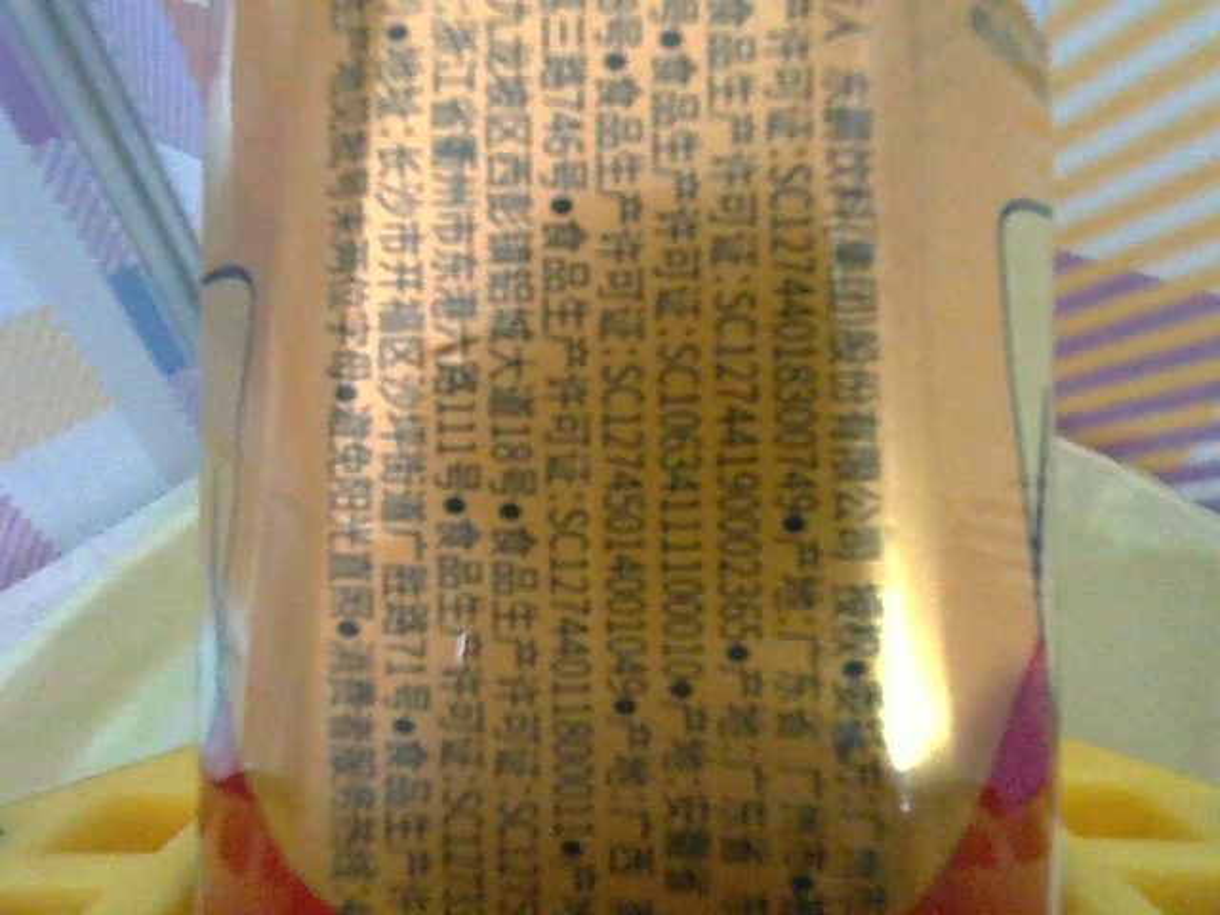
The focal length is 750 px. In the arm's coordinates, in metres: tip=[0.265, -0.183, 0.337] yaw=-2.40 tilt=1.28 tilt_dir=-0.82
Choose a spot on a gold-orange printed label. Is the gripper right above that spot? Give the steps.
Gold-orange printed label: pixel (631, 477)
Where the gripper would land: (613, 742)
Offset right in the image ~ 0.003 m
Offset up in the image ~ -0.004 m
Image right, in the arm's axes = (cos(yaw), sin(yaw)) = (cos(-2.40), sin(-2.40)) = (-0.737, -0.675)
Image up, in the arm's axes = (-sin(yaw), cos(yaw)) = (0.675, -0.737)
Move = offset right * image right + offset up * image up = 0.003 * (-0.737, -0.675) + (-0.004) * (0.675, -0.737) = (-0.005, 0.001) m
Goal = tip + move = (0.265, -0.183) + (-0.005, 0.001) = (0.260, -0.182) m
Distance to move = sqrt((-0.005)**2 + 0.001**2) = 0.005 m
Lined up (within 0.02 m)? 0.005 < 0.02, so yes
